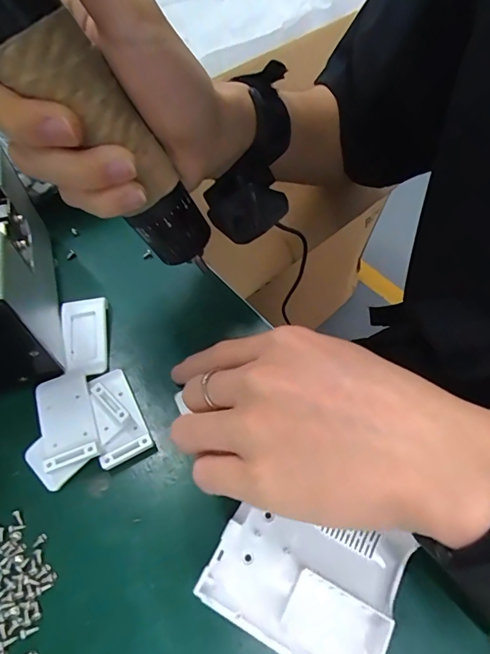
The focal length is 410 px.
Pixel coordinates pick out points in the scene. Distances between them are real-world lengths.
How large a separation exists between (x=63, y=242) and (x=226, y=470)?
0.22m

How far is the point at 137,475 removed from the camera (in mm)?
222

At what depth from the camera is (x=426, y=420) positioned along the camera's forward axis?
14.9cm

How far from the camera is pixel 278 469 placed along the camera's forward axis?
160 millimetres

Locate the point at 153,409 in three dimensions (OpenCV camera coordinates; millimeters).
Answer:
(-53, 48, 241)

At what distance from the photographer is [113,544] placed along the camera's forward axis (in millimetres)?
204

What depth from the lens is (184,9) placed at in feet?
1.90

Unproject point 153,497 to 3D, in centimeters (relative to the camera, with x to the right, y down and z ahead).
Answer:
(-4.8, 8.9, 21.7)

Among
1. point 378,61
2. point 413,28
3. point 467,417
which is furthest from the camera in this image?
point 378,61

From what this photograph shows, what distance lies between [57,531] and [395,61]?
31.8 centimetres

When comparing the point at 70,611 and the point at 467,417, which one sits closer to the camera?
the point at 467,417

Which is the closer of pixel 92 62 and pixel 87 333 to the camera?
pixel 92 62

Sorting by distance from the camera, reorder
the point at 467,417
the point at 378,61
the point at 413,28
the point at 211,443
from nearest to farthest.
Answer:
the point at 467,417 < the point at 211,443 < the point at 413,28 < the point at 378,61

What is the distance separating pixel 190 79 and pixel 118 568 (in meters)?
0.22

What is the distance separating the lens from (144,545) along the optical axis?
20.4cm

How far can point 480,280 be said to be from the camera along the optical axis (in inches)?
10.26

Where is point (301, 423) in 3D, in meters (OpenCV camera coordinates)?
(0.022, 0.037, 0.160)

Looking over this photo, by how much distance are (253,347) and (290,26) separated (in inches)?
16.69

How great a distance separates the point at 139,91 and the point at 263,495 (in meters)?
0.17

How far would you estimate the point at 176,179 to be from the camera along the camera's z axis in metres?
0.20

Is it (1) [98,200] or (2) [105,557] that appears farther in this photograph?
(2) [105,557]

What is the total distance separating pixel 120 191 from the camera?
0.18 metres

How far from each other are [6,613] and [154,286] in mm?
193
